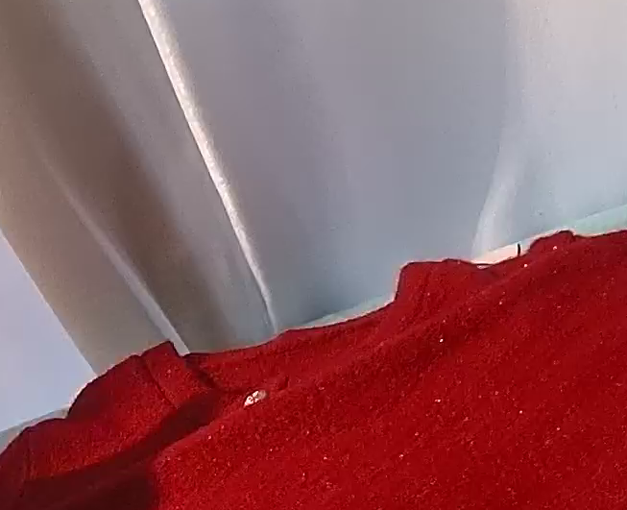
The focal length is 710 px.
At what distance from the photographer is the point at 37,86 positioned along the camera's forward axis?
42.6 centimetres

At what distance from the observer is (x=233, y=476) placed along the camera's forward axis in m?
0.316

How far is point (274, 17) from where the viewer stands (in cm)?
40.4

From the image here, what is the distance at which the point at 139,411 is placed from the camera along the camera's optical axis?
1.402 feet

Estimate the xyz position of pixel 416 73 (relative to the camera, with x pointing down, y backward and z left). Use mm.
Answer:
(-110, -419, -59)

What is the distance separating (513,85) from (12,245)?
0.342m

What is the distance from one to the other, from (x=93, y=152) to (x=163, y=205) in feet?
0.196

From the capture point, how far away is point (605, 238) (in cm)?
33.1

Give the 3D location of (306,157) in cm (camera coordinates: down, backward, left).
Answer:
(-6.1, -44.7, 0.5)

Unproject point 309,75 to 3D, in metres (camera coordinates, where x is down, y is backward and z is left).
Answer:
(-0.108, -0.421, 0.003)

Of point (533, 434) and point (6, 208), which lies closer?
point (533, 434)

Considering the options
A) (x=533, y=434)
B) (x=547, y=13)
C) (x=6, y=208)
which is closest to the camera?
(x=533, y=434)

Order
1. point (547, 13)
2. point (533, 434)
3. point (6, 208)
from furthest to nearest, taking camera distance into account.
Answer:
point (6, 208), point (547, 13), point (533, 434)

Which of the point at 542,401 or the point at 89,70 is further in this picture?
the point at 89,70

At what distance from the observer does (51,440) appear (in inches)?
17.43

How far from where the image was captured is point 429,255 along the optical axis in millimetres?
481

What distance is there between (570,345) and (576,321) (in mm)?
16

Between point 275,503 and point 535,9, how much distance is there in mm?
306

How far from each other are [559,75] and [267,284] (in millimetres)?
234

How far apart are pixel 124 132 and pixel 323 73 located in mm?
129

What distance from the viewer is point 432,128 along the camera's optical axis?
436 millimetres

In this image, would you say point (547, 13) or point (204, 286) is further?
point (204, 286)

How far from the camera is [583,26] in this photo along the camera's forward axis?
1.282 feet
